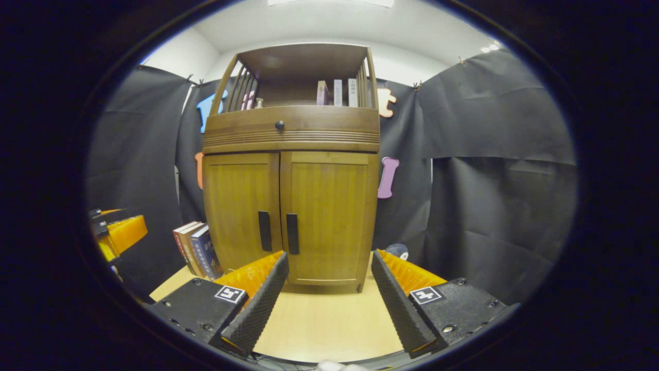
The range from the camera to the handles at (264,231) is 43.9 centimeters.
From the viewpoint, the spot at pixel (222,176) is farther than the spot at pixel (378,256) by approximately 30.1 centimeters.
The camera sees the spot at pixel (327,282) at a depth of 52.5 centimeters.
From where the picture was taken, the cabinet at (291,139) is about 42.9 centimeters away.
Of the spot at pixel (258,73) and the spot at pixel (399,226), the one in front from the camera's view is the spot at pixel (258,73).
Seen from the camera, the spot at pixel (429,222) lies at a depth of 105.0 centimeters.
